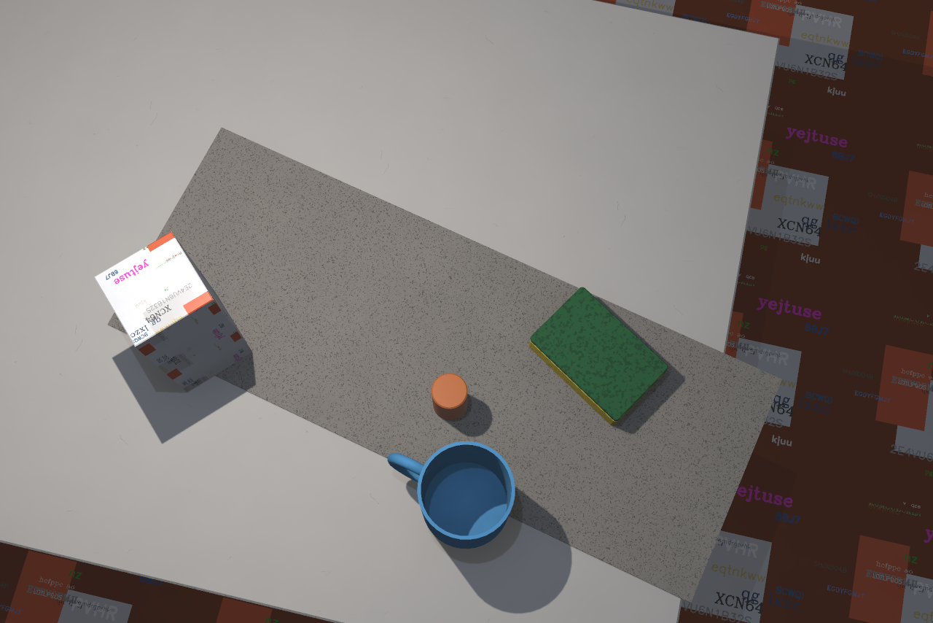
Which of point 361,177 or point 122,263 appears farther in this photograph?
point 361,177

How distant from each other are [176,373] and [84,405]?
126 mm

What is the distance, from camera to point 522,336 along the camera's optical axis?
44.02 inches

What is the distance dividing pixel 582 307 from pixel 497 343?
9.1 cm

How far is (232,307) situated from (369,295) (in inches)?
5.28

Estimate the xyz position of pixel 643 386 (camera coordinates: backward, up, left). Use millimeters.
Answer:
(-1073, -70, -166)

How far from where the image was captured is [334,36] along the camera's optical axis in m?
1.208

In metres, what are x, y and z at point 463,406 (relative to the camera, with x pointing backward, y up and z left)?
(-1.058, -0.088, 0.003)

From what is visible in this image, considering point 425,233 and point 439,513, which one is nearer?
point 439,513

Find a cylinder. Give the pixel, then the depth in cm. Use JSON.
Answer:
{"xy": [450, 396], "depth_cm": 103.9}

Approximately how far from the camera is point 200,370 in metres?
1.070

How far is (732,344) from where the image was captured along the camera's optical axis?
6.262 ft

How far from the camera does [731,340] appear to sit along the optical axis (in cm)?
191.1

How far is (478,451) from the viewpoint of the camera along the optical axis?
100.9 centimetres

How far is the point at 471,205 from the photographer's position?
115.7 cm

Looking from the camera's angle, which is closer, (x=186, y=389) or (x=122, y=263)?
(x=122, y=263)

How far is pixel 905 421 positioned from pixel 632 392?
0.987 m

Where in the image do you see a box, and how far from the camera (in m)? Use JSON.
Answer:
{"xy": [173, 313], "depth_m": 0.933}

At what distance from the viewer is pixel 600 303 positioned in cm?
109.4
